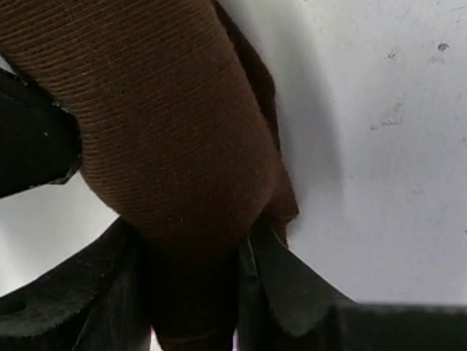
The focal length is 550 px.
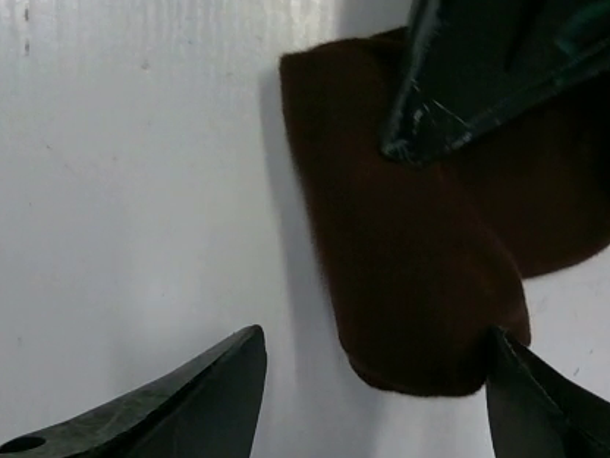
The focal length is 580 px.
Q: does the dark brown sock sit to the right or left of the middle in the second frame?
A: right
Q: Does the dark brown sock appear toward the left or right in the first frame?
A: left
